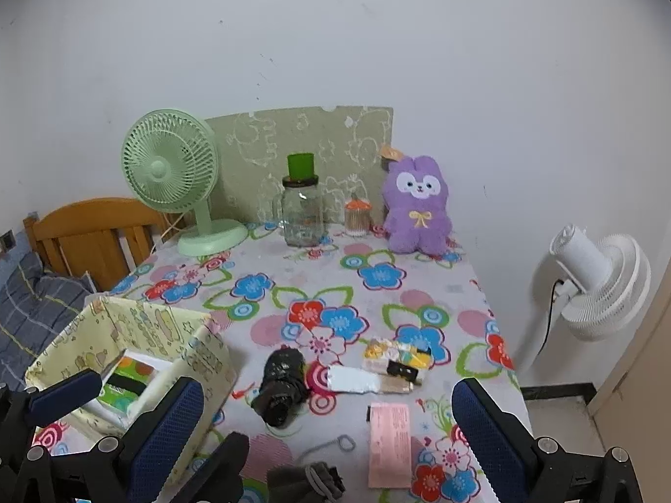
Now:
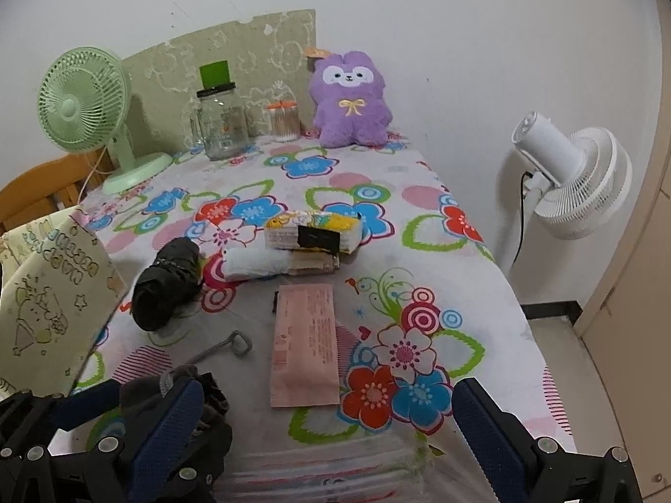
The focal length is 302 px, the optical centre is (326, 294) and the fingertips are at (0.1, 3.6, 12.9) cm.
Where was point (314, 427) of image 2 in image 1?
[393, 500]
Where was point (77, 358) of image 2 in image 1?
[200, 435]
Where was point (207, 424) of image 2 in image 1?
[335, 499]
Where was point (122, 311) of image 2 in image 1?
[235, 398]
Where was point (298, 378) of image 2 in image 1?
[387, 471]
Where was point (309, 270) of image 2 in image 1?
[392, 392]
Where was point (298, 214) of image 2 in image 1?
[387, 346]
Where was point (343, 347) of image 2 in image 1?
[414, 451]
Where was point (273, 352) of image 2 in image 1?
[371, 453]
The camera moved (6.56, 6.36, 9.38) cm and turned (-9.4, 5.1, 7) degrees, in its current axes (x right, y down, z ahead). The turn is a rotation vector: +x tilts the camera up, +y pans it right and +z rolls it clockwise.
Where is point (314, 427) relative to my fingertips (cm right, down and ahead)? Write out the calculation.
Same point in image 1: (393, 500)
Lens distortion: too large to triangulate
Depth ≈ 15.2 cm
Right of the camera ≈ -0.7 cm
Down from the camera ≈ 7.2 cm
Offset = (right, down, depth) − fingertips = (-0.7, 7.2, 15.2) − (0.1, 3.6, 12.9) = (-0.8, 3.6, 2.3) cm
If I closed now, would that point be between the fingertips? no
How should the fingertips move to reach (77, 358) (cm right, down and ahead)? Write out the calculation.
Same point in image 1: (200, 435)
Lens distortion: too large to triangulate
Depth ≈ 17.6 cm
Right of the camera ≈ -20.0 cm
Down from the camera ≈ 5.1 cm
Offset = (right, down, depth) − fingertips = (-20.0, 5.1, 17.6) − (0.1, 3.6, 12.9) = (-20.1, 1.5, 4.7) cm
If I closed now, would that point be between the fingertips? no
